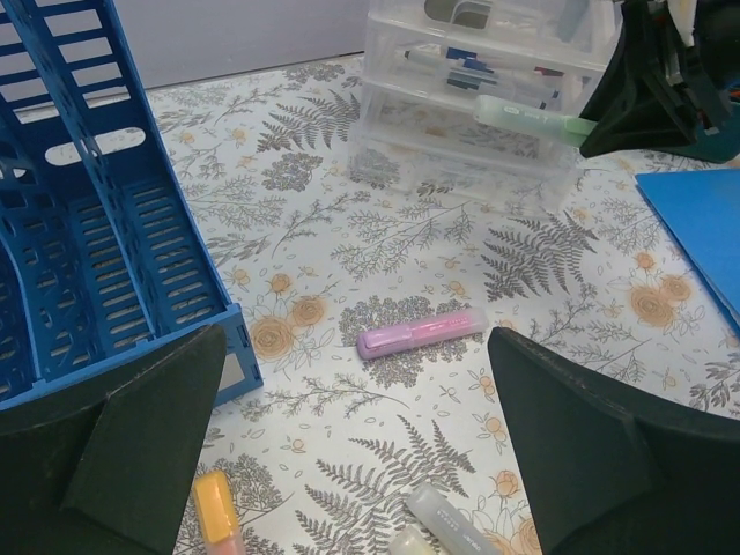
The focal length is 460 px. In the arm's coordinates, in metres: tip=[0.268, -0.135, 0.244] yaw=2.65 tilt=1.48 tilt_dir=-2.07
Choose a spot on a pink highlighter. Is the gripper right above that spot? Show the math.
Pink highlighter: pixel (399, 338)
Going straight down, the gripper lands at: (328, 479)
Gap right in the image ≈ 0.053 m
Gap up in the image ≈ 0.108 m
Image right, in the arm's axes = (cos(yaw), sin(yaw)) = (cos(2.65), sin(2.65)) = (-0.882, 0.472)
Image up, in the arm's axes = (-sin(yaw), cos(yaw)) = (-0.472, -0.882)
Move = gap right × image right + gap up × image up = 0.053 × (-0.882, 0.472) + 0.108 × (-0.472, -0.882) = (-0.098, -0.070) m
New position = tip + move = (0.268, -0.135) + (-0.098, -0.070) = (0.170, -0.205) m
Length of the move = √((-0.098)² + (-0.070)²) = 0.120 m
Lined up (within 0.02 m)? 0.120 ≥ 0.02, so no
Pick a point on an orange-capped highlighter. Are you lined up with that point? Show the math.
Orange-capped highlighter: pixel (214, 503)
Going straight down, the gripper lands at: (328, 479)
Gap right in the image ≈ -0.076 m
Gap up in the image ≈ -0.020 m
Image right, in the arm's axes = (cos(yaw), sin(yaw)) = (cos(2.65), sin(2.65)) = (-0.882, 0.472)
Image up, in the arm's axes = (-sin(yaw), cos(yaw)) = (-0.472, -0.882)
Move = gap right × image right + gap up × image up = -0.076 × (-0.882, 0.472) + (-0.020) × (-0.472, -0.882) = (0.076, -0.018) m
New position = tip + move = (0.268, -0.135) + (0.076, -0.018) = (0.344, -0.153) m
Length of the move = √(0.076² + (-0.018)²) = 0.078 m
Lined up (within 0.02 m)? 0.078 ≥ 0.02, so no
